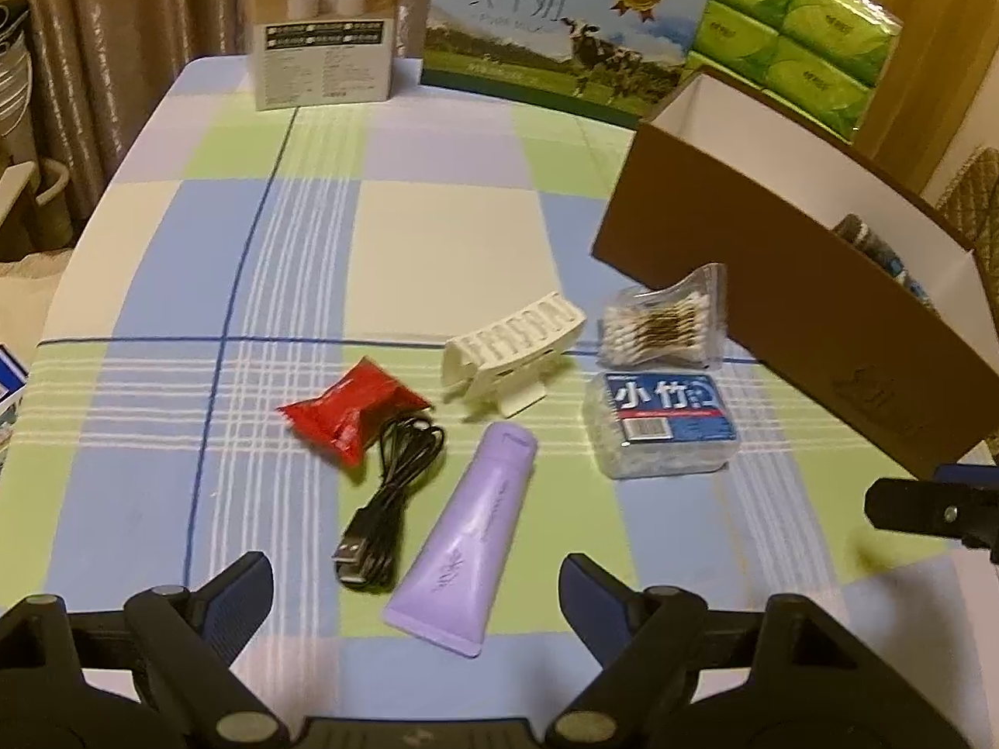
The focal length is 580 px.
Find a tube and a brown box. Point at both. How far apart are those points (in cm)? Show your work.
Tube: at (443, 598), depth ≈ 24.9 cm
Brown box: at (724, 178), depth ≈ 30.4 cm
Offset in the image plane ≈ 29.3 cm
Depth offset = 30.4 − 24.9 = 5.5 cm
Distance = √(offset in the image plane² + depth offset²) = √(29.3² + 5.5²) = 29.8 cm
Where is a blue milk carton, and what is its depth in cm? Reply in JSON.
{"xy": [585, 25], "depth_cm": 46.3}
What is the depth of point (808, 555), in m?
0.29
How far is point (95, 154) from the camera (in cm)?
130.0
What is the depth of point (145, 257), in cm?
36.5
